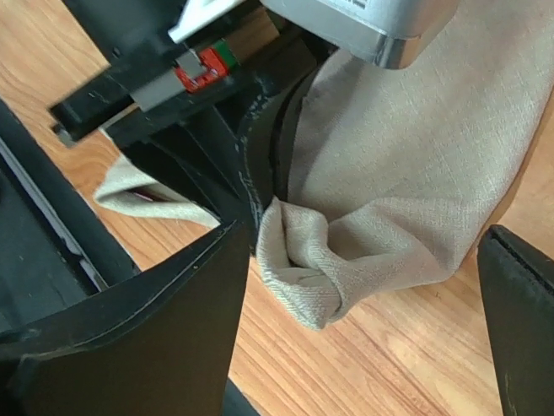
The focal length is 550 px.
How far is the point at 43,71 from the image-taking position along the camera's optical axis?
42.8cm

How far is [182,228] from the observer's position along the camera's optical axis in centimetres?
32.2

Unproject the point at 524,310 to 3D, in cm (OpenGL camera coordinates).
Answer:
(4.8, -2.0, -10.0)

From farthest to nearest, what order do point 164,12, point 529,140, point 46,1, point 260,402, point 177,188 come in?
1. point 46,1
2. point 260,402
3. point 177,188
4. point 529,140
5. point 164,12

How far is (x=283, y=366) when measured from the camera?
27.0cm

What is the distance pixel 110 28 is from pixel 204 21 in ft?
0.15

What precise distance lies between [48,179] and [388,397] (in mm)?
295

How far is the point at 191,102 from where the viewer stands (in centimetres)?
16.1

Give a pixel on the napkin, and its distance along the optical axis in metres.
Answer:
(335,272), 0.185 metres

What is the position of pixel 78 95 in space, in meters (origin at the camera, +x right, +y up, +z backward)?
(-0.065, 0.038, -0.191)

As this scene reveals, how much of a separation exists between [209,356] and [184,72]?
76 mm

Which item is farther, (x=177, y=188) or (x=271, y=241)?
(x=177, y=188)

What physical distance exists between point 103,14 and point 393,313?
0.16 m

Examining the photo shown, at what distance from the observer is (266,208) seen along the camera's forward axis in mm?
225

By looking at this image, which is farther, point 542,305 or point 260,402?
point 260,402

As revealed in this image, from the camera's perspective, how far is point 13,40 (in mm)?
460

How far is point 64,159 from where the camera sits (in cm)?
39.9

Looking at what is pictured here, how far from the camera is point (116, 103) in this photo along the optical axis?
201 millimetres
